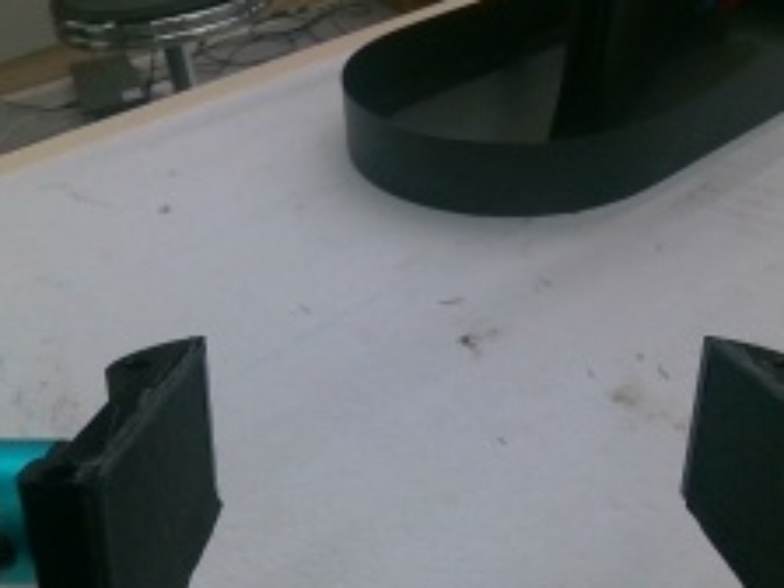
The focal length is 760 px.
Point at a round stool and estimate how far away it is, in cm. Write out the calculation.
Location: (141, 5)
Opposite edges: (57, 26), (236, 26)
Size in pixels = 236 − 57 = 179 px
Actual size ≈ 23.8 cm
Depth = focal length × actual size / size in pixels = 760 × 23.8 / 179 = 101.1 cm
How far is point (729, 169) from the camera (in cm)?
30.8
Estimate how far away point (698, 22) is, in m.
0.440
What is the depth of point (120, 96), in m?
2.065
